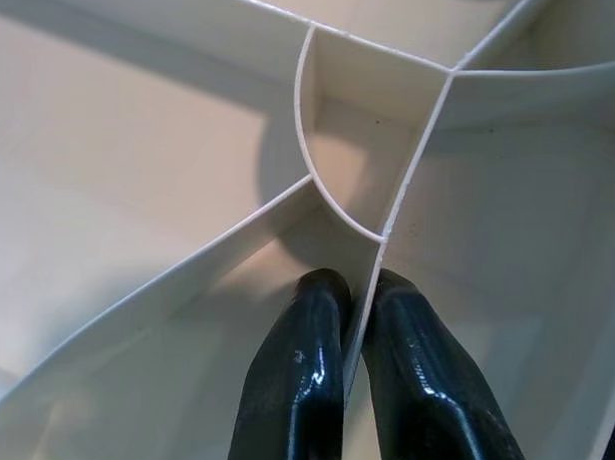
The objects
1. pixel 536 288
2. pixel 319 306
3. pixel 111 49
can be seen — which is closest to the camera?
pixel 319 306

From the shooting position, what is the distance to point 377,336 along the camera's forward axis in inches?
2.93

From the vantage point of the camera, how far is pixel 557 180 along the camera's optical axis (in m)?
0.11

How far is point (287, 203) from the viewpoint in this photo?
108 mm

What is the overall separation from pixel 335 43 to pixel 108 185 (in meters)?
0.08

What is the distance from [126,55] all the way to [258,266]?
90 mm

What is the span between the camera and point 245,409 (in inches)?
2.52

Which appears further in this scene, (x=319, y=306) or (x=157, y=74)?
(x=157, y=74)

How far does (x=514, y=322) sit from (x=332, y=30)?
0.288 ft

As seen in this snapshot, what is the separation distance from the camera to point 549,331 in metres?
0.11

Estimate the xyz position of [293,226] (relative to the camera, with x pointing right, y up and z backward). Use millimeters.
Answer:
(-4, 1, -115)

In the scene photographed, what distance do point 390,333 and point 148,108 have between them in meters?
0.10

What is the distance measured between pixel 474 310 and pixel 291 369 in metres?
0.07

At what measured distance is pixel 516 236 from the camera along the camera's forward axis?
4.27 inches

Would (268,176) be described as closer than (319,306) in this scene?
No

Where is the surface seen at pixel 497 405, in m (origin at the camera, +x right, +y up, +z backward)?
(0.028, -0.026, -0.060)

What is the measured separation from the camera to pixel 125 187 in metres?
0.12

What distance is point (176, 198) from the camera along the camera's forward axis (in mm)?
121

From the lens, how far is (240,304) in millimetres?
119

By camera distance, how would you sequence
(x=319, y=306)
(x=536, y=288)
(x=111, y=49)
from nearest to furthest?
(x=319, y=306) < (x=536, y=288) < (x=111, y=49)

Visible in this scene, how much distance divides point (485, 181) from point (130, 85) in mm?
115

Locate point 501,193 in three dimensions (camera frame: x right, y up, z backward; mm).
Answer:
(53, 10, -109)
